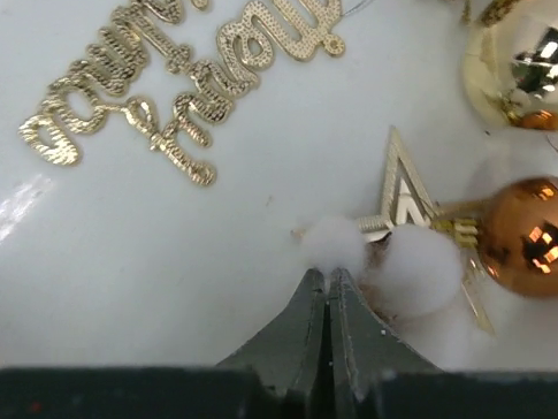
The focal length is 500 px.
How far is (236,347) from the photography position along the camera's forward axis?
7.36 inches

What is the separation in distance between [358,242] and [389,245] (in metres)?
0.01

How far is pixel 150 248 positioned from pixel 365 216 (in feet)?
0.27

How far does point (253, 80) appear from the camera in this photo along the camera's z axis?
19.0 centimetres

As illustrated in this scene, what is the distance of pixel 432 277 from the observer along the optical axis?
143 millimetres

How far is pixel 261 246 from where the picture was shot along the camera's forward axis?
19.0 cm

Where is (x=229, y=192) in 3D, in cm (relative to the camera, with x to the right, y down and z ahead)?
(-1.8, -0.6, 18.8)

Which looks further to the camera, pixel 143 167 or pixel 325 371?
pixel 143 167

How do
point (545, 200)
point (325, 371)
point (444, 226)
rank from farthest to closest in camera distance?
point (444, 226) → point (545, 200) → point (325, 371)

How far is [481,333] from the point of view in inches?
7.83

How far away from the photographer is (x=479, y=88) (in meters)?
0.18

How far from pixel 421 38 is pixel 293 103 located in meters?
0.06

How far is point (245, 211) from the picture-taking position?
0.19m

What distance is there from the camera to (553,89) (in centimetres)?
16.4

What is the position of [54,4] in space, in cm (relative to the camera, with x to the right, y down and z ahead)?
(-7.7, -7.1, 18.2)

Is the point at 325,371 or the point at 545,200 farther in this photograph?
the point at 545,200

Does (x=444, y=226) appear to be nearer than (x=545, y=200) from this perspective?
No

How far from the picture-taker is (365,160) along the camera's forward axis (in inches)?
7.71

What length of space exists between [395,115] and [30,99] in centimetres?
13.2

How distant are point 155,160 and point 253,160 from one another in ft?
0.12

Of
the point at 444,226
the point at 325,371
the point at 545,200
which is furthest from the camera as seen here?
the point at 444,226

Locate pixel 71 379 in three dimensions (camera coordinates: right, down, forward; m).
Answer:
(-0.014, 0.012, 0.035)

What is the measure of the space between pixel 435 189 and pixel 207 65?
3.99 inches
